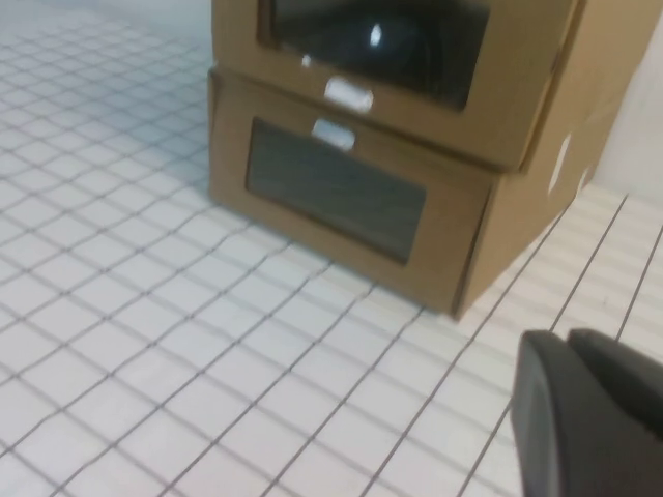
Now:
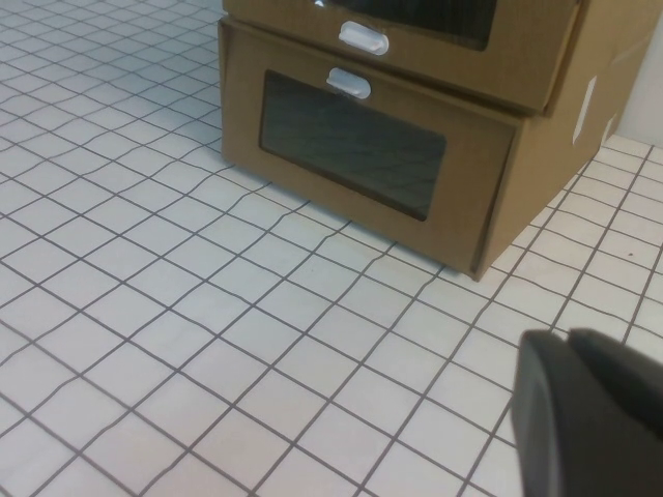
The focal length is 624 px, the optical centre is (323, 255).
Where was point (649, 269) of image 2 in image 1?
[623, 313]
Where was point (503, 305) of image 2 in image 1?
[483, 346]
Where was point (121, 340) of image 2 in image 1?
[104, 375]
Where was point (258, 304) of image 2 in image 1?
[242, 342]
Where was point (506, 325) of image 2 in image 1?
[485, 365]
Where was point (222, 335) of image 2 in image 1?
[205, 372]
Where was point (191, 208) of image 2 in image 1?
[176, 246]
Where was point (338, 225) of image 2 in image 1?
[321, 265]
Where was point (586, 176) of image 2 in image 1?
[562, 223]
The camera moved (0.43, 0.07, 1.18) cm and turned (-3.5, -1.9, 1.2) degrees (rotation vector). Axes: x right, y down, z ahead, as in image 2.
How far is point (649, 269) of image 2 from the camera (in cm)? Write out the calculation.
Same point in image 1: (623, 313)
Lens distortion: small
Without the rotation = (623, 313) rotated by (3.5, 1.9, -1.2) degrees = (649, 269)
Shift in x = 649 − 649 = 0 px, too small to triangulate
Depth ≈ 53.4 cm
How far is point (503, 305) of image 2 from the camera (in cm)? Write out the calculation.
Same point in image 1: (483, 346)
Lens distortion: small
Without the rotation = (483, 346) rotated by (3.5, 1.9, -1.2) degrees = (506, 304)
Shift in x = 506 − 503 = 3 px, too small to triangulate
Depth ≈ 48.8 cm
